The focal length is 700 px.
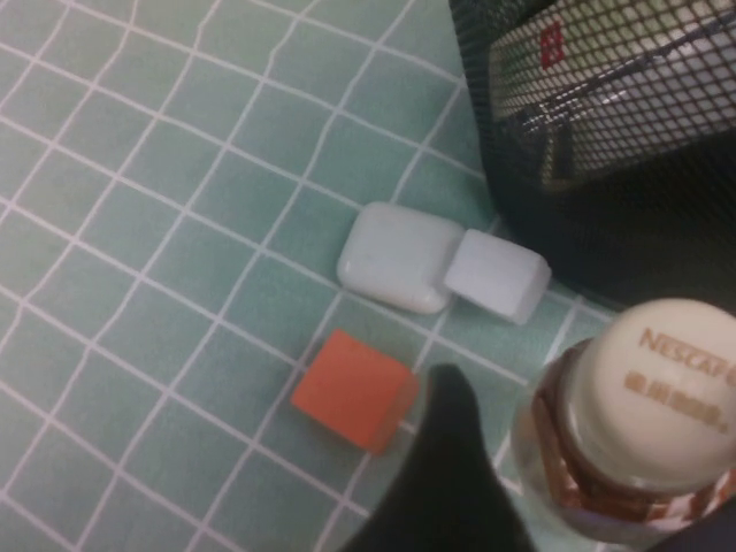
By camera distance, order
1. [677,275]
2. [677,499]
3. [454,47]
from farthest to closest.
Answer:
[454,47] > [677,275] > [677,499]

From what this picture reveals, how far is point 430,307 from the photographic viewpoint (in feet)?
0.852

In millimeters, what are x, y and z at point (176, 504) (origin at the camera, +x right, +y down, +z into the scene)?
(-74, 83, 274)

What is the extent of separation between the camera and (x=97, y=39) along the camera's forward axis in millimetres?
356

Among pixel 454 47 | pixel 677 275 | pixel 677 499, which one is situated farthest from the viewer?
pixel 454 47

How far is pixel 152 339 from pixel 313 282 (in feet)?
0.241

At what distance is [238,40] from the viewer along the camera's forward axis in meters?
0.334

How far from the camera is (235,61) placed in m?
0.331

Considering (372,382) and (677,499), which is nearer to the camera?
(677,499)

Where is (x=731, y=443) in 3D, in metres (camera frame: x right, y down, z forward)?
(0.058, 0.024, 0.112)

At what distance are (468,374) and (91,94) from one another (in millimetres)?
231

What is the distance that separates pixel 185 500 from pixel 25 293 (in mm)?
125

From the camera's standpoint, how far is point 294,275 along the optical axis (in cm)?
29.0

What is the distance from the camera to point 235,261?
11.78 inches

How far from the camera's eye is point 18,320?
0.315 metres

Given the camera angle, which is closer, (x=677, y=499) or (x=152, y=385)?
(x=677, y=499)

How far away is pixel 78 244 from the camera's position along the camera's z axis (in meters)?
0.320

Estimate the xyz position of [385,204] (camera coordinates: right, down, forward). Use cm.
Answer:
(0.8, -3.5, 27.7)

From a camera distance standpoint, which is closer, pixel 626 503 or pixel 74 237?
pixel 626 503

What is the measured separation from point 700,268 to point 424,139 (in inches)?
4.94

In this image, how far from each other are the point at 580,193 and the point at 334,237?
10.4cm

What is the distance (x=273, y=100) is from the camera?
319 mm
